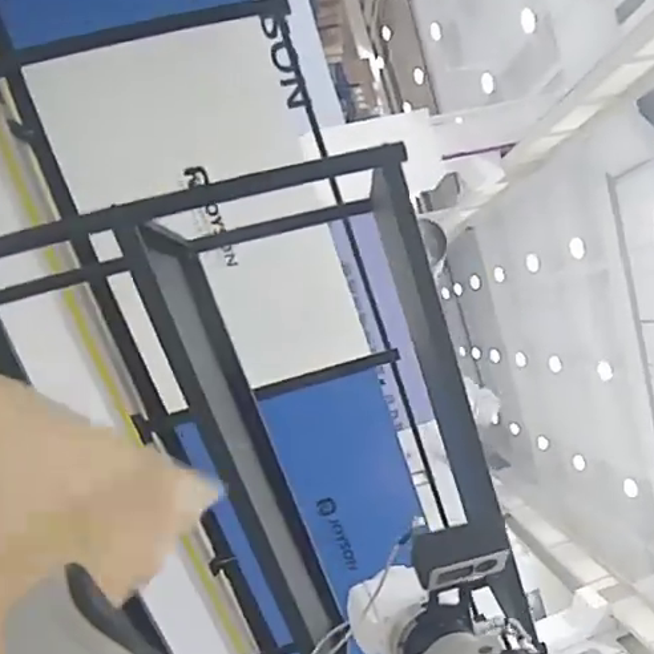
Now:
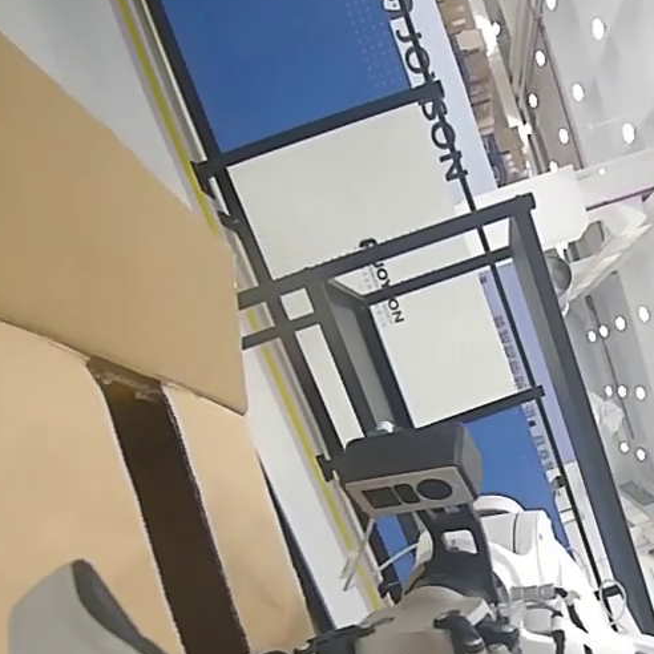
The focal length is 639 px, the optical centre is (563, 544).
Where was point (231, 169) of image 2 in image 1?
[27, 70]
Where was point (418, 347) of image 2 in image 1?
[250, 299]
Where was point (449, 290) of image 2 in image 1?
[294, 239]
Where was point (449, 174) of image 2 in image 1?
[291, 101]
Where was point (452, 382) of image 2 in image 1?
[298, 342]
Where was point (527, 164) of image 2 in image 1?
[378, 101]
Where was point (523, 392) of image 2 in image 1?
[376, 354]
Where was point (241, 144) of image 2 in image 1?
[40, 41]
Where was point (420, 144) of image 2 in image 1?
[258, 64]
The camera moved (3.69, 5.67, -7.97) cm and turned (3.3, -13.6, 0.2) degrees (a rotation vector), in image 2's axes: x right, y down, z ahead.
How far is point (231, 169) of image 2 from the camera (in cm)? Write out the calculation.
Match in image 1: (27, 70)
Lens distortion: too large to triangulate
Depth by eye: about 263.6 cm
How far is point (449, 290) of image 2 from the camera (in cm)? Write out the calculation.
Match in image 1: (294, 239)
Lens distortion: too large to triangulate
Depth by eye: about 294.0 cm
